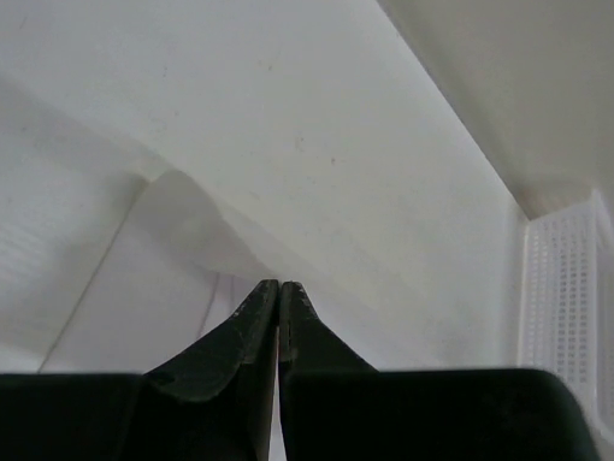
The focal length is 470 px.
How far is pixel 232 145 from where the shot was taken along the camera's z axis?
0.32 meters

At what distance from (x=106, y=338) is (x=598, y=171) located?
70.3 centimetres

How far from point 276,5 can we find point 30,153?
0.23 metres

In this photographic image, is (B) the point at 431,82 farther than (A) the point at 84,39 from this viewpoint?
Yes

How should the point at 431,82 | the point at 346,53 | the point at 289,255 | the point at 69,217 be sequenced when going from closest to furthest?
the point at 69,217 < the point at 289,255 < the point at 346,53 < the point at 431,82

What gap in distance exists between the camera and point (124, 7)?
265mm

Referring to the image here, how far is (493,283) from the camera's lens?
0.65 meters

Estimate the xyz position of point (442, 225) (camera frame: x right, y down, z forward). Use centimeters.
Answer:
(15.6, -0.5, 54.4)

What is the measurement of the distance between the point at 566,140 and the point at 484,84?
0.15 m

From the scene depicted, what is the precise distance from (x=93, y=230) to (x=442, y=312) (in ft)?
1.30

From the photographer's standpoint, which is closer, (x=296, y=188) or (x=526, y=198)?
(x=296, y=188)

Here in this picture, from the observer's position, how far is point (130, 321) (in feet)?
0.81

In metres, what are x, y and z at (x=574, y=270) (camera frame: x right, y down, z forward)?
(0.383, 0.057, 0.676)

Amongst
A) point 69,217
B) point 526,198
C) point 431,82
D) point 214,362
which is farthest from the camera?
point 526,198

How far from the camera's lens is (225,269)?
30.0 centimetres

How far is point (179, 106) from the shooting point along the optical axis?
28.7cm

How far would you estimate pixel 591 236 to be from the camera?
2.228ft

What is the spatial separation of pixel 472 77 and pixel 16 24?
1.646 ft

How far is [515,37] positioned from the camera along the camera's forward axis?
20.27 inches

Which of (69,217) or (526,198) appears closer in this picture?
(69,217)

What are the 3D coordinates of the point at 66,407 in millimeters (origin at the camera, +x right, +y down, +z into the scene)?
(-17, 12, 32)

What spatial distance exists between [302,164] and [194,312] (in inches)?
5.85

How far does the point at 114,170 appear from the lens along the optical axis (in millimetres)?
251
